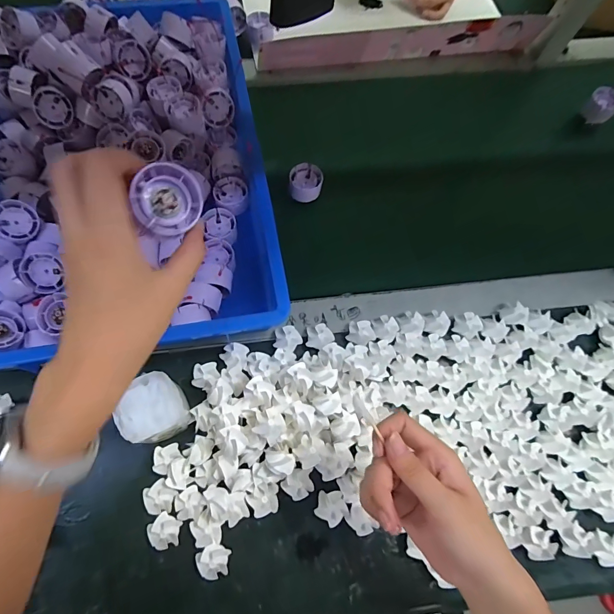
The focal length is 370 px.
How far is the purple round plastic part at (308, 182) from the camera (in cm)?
52.0
